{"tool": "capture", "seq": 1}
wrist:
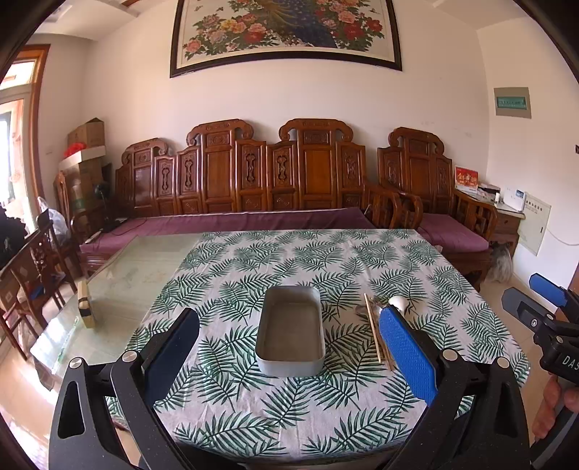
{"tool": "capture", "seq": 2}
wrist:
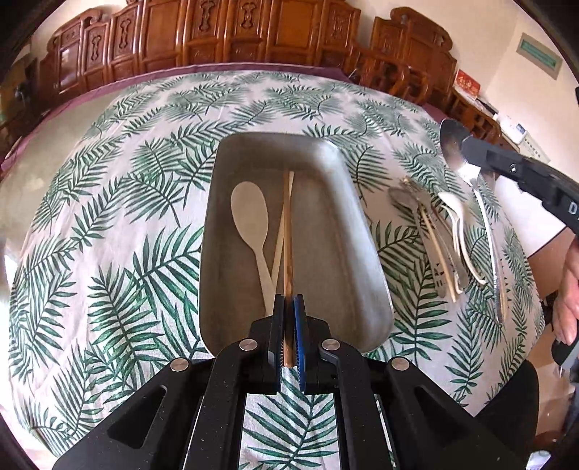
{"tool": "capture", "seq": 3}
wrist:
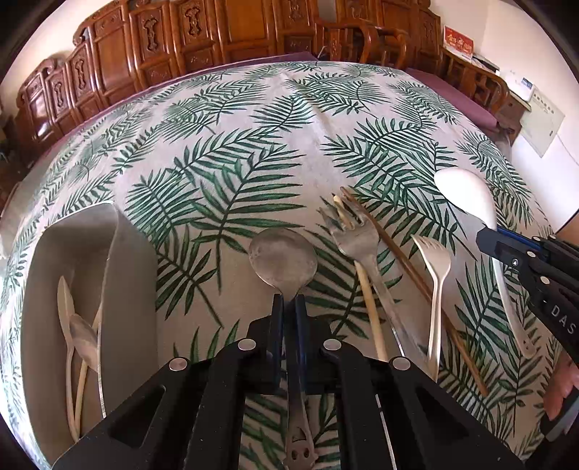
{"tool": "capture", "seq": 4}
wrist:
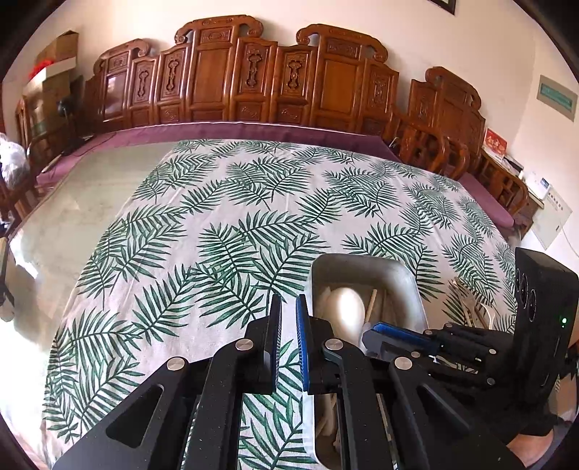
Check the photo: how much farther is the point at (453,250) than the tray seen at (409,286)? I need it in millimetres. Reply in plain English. The extra depth of the point at (453,250) over the tray seen at (409,286) is 127 millimetres.
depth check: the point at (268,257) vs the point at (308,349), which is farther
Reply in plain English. Of the point at (268,257) and the point at (308,349), the one with the larger depth is the point at (268,257).
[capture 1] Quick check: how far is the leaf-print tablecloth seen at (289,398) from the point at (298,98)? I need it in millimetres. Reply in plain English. Measured in 3D, the distance from the leaf-print tablecloth seen at (289,398) to the point at (298,98) is 1652 millimetres.
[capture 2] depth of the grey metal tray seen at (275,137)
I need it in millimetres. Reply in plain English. The picture puts the grey metal tray seen at (275,137) at a depth of 212 millimetres.
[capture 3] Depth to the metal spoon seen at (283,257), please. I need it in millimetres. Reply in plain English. The metal spoon seen at (283,257) has a depth from the camera of 142 millimetres.
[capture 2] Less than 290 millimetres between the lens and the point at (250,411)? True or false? true
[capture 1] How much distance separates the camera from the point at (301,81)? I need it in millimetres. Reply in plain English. Seen from the camera, the point at (301,81) lies at a depth of 1266 millimetres.
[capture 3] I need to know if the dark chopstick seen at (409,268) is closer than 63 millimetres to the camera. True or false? false
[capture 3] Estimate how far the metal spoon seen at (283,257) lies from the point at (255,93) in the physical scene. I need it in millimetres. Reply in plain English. The straight-line distance between the point at (255,93) and the metal spoon seen at (283,257) is 286 millimetres.
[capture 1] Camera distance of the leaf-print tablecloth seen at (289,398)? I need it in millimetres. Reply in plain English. Looking through the camera, the leaf-print tablecloth seen at (289,398) is about 312 millimetres away.
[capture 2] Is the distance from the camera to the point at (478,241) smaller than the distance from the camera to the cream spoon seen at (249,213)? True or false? false
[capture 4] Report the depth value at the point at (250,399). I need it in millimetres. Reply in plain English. The camera sees the point at (250,399) at a depth of 168 millimetres.
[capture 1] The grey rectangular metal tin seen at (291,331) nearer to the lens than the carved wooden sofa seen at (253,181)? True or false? true
